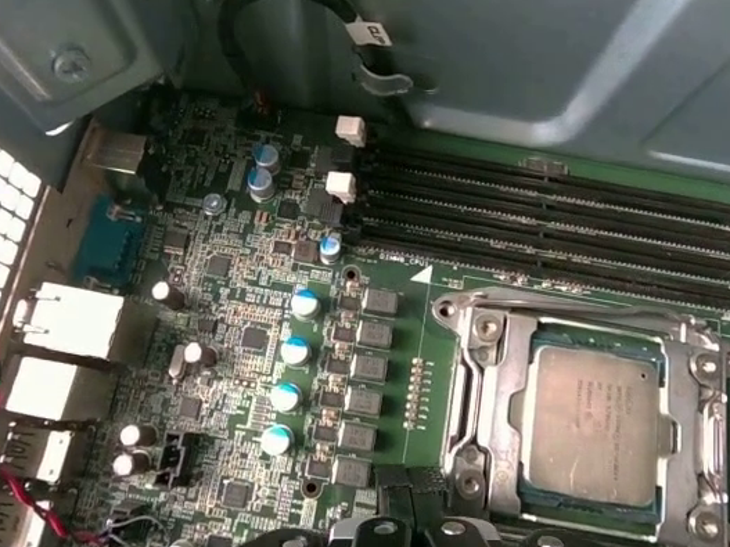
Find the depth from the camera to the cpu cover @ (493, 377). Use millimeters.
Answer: Roughly 166 millimeters from the viewpoint.
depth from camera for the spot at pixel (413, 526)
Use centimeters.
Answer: It's roughly 11.7 centimeters from the lens.
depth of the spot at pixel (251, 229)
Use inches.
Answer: 7.2 inches, roughly.
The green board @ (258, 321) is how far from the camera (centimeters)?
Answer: It's roughly 17.5 centimeters from the lens.
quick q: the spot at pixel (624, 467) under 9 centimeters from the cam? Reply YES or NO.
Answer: NO
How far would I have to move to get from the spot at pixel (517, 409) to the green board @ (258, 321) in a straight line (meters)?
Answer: Approximately 0.084 meters.
